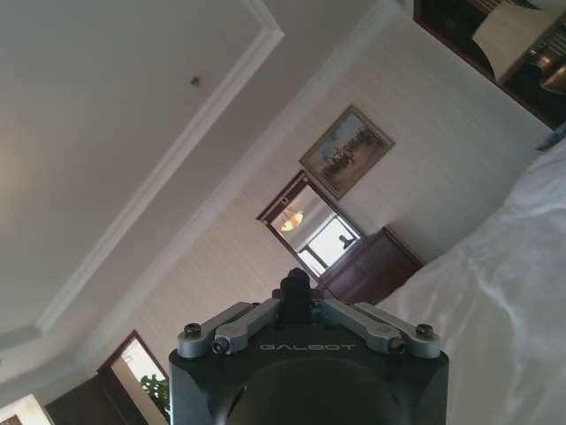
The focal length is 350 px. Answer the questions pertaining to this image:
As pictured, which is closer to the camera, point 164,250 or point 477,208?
point 477,208

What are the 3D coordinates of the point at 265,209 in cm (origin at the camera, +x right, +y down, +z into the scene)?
(-13.8, -6.6, 373.3)

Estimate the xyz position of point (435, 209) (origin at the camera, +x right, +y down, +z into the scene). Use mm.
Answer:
(1470, -58, 3232)

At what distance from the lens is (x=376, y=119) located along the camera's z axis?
3.409 metres

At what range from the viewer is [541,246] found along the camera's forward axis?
2.223 ft

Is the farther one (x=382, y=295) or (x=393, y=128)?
(x=393, y=128)

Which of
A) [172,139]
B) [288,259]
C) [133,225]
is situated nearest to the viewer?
[172,139]

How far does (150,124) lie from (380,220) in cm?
225.2

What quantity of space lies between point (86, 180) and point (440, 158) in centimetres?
302.5

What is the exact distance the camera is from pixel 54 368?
14.201ft

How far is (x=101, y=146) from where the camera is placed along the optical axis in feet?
7.930

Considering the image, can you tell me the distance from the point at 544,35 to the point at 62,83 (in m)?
2.591

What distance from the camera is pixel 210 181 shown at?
144.32 inches

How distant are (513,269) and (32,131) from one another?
2.360m

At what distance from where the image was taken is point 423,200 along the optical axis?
3269 millimetres

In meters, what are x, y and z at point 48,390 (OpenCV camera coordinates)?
(-2.751, 2.094, 4.105)

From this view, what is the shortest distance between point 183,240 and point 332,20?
9.101 feet

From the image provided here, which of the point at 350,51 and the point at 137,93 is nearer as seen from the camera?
the point at 137,93

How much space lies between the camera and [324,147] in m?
3.589

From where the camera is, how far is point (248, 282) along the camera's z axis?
388.9 centimetres

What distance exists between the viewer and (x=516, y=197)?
45.87 inches

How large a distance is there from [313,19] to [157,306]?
141.57 inches

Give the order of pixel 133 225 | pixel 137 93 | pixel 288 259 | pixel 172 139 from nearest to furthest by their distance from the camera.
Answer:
pixel 137 93 → pixel 172 139 → pixel 133 225 → pixel 288 259
